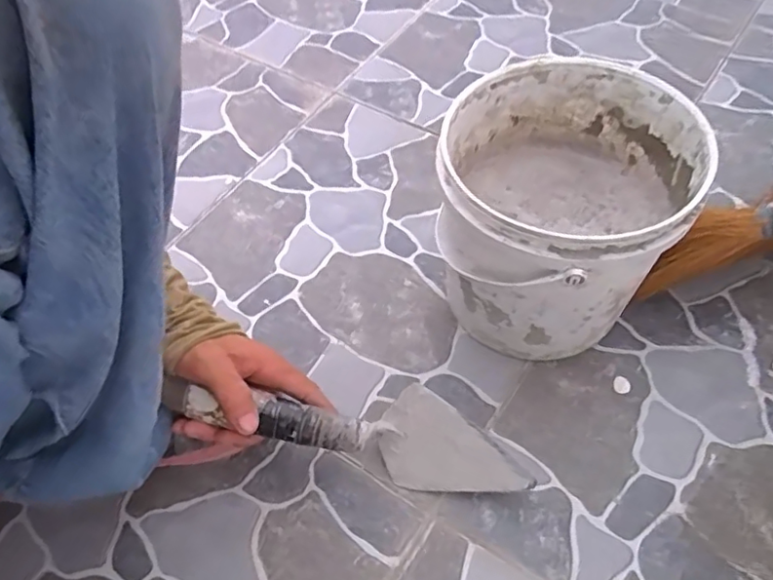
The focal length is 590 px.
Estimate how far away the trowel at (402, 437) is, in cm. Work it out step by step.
Endpoints: (169, 376), (525, 489)
Actual size ≈ 31.1 cm
Size in pixels = sqrt((525 - 169)^2 + (489 - 376)^2) = 374 px
Distance from the camera = focal length * actual size / size in pixels = 590 * 31.1 / 374 = 49.1 cm
